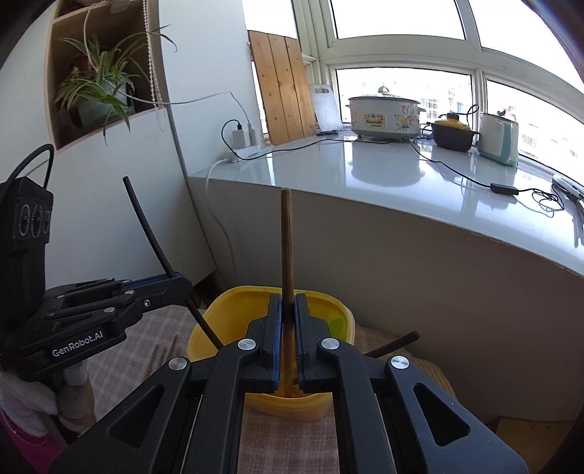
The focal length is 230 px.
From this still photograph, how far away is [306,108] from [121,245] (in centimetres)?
79.8

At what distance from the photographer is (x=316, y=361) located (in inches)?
2.90

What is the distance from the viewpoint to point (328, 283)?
37.6 cm

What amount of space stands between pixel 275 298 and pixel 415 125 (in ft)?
2.44

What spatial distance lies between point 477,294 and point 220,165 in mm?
613

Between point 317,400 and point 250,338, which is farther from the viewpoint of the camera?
point 317,400

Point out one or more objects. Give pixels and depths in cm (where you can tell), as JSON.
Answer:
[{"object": "dark pot", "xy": [454, 136], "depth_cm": 50.7}, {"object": "brown wooden chopstick", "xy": [286, 248], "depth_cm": 11.4}, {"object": "black chopstick", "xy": [146, 226]}, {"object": "cooker", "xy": [383, 116], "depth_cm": 56.7}, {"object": "yellow container", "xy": [233, 310], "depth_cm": 23.6}, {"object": "kettle", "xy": [498, 138]}]

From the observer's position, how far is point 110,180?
376mm

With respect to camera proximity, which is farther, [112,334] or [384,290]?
[384,290]

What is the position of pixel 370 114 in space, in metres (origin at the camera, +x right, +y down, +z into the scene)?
(0.256, -0.399, 0.587)

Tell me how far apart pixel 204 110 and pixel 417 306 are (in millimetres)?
642

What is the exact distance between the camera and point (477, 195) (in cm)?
25.2

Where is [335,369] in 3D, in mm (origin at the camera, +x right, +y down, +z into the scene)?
(17, 45, 69)

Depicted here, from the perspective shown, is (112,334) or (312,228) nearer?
(112,334)

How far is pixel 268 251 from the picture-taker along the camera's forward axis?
44.7cm

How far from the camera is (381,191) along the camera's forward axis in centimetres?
28.8

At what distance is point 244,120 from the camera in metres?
0.59

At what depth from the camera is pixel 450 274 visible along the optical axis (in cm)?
22.3
